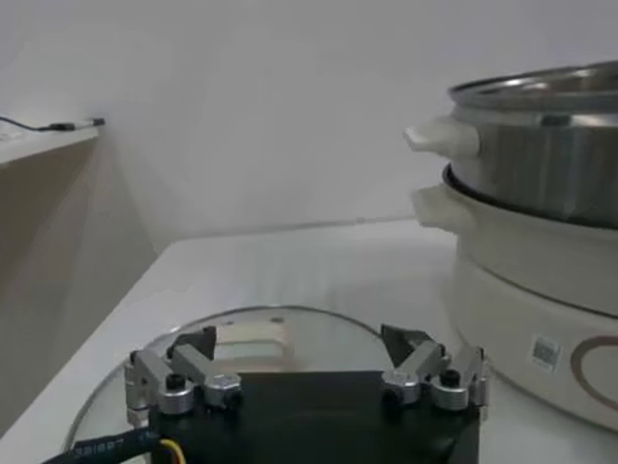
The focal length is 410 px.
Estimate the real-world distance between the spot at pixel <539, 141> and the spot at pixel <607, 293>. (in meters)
Approximately 0.097 metres.

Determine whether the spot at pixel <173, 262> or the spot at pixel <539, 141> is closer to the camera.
The spot at pixel <539, 141>.

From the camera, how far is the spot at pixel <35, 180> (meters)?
Approximately 0.686 metres.

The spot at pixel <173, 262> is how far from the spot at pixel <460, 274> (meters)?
Approximately 0.421 metres.

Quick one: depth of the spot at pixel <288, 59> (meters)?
Approximately 0.627 metres.

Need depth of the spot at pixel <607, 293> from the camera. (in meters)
Approximately 0.254 metres.

